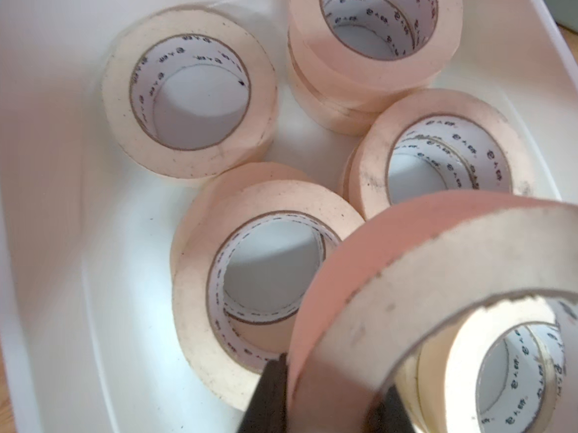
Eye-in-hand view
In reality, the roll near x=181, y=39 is 11.2 centimetres wide.
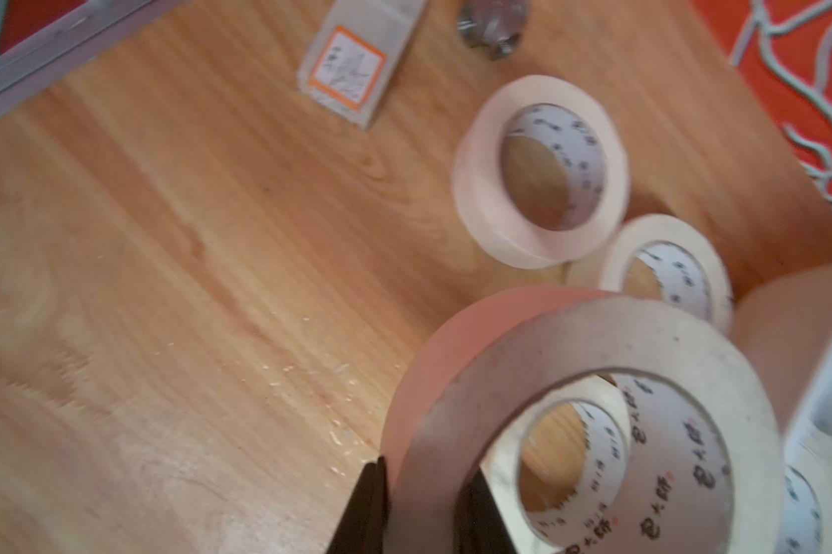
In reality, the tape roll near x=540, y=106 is 12.2 centimetres wide.
